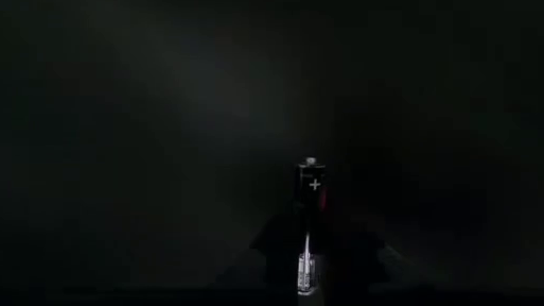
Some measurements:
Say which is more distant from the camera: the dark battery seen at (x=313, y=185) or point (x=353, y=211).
point (x=353, y=211)
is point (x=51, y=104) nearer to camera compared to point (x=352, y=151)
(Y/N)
N
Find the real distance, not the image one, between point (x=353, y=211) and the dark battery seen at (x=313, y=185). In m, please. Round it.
0.05
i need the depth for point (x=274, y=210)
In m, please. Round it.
0.15
